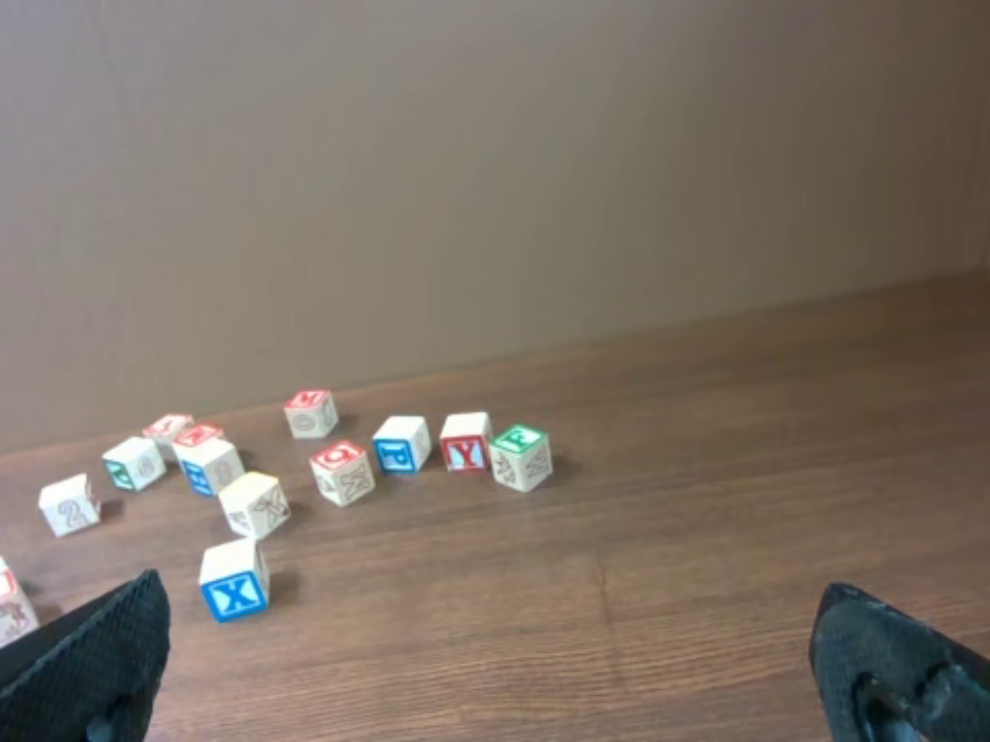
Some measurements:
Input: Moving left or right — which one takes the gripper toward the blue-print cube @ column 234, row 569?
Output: left
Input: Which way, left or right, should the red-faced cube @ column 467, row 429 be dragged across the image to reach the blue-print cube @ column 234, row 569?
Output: left
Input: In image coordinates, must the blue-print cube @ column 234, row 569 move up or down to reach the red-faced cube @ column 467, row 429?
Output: up
